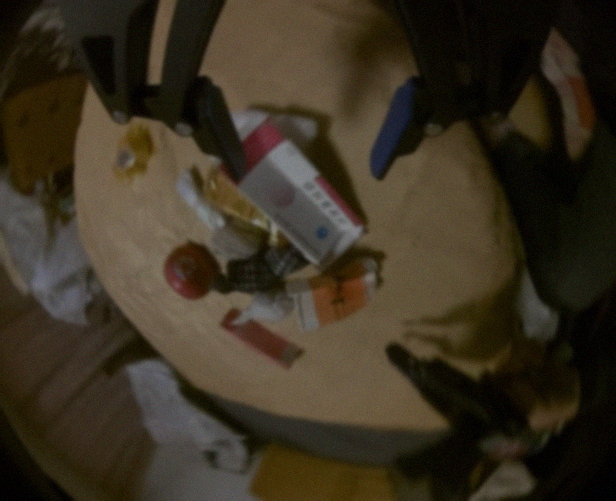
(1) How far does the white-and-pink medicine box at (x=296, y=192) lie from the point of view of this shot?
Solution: 0.181m
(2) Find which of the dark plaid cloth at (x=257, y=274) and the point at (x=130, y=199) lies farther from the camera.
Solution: the point at (x=130, y=199)
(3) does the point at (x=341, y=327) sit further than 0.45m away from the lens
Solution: no
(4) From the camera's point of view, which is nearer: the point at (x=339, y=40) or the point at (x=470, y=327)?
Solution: the point at (x=339, y=40)
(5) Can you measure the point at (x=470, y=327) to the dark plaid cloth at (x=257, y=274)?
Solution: 0.252m
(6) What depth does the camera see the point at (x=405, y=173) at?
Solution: 0.174m
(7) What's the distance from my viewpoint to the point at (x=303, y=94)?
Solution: 0.172m
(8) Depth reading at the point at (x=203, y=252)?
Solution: 0.326m
